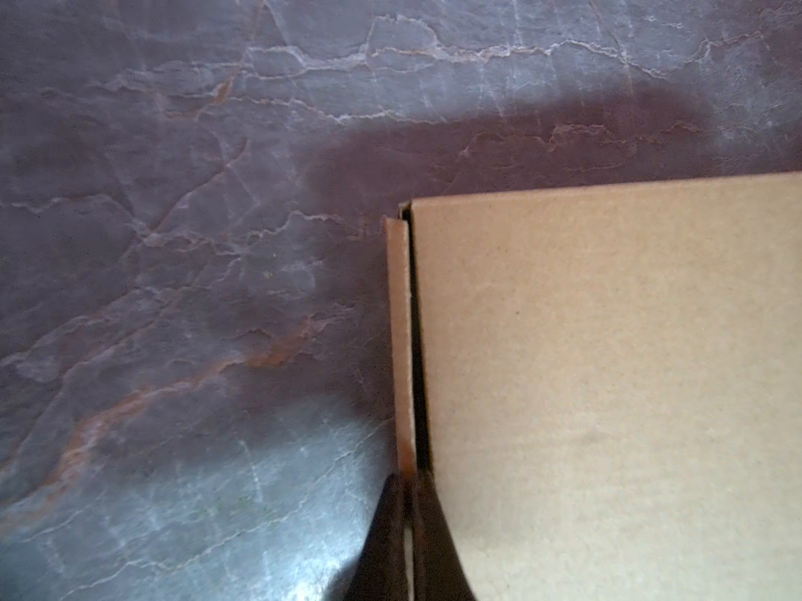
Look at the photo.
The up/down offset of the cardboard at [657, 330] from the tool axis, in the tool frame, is 1.3 inches up.
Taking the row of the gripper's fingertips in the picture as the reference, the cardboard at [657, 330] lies above it.
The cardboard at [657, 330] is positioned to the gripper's right.
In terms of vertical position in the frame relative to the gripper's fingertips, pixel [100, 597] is further down.
